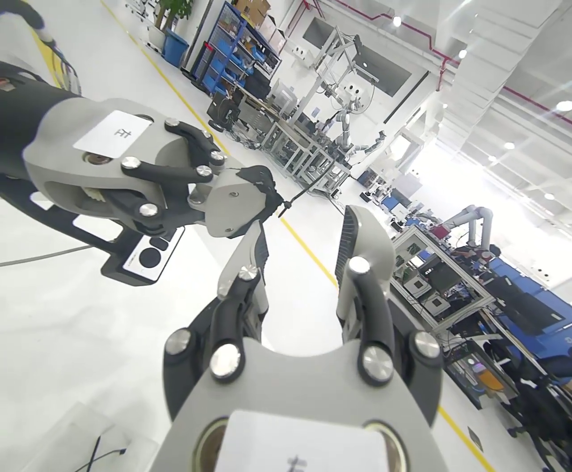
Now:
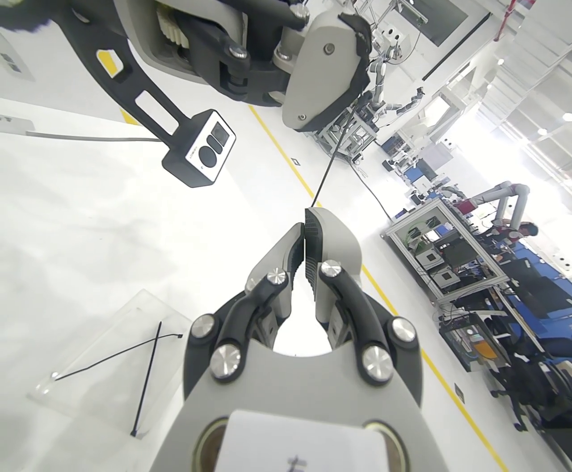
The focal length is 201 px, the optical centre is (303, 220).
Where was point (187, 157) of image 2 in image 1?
[124, 266]
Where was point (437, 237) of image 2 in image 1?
[421, 262]
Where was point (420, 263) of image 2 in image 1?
[409, 292]
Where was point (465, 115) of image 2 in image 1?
[425, 149]
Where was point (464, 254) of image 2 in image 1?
[449, 277]
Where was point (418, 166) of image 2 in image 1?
[393, 195]
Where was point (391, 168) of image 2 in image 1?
[369, 199]
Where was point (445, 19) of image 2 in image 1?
[394, 77]
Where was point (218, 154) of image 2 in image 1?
[162, 251]
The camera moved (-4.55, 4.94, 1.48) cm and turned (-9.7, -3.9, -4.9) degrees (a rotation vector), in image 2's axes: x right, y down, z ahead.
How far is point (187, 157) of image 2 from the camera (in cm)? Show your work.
Same point in image 1: (124, 266)
Lens distortion: small
Without the rotation = (124, 266) rotated by (9.7, 3.9, 4.9) degrees = (148, 216)
Shift in y = 216 - 157 = 59 px
Pixels from centre = 216 - 220 = -4 px
Depth = (focal length × move down - pixels from centre × move ahead) / shift = (201 × 4.94 - (-4) × 1.48) / 59 = (992.94 - (-5.92)) / 59 = 998.86 / 59 = 16.9 cm
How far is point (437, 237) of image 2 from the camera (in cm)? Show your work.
Same point in image 1: (421, 262)
Lens distortion: small
Without the rotation = (421, 262) rotated by (9.7, 3.9, 4.9) degrees = (434, 239)
Shift in x = 434 - 437 = -3 px, too small to triangulate
Depth by eye ≈ 302.8 cm
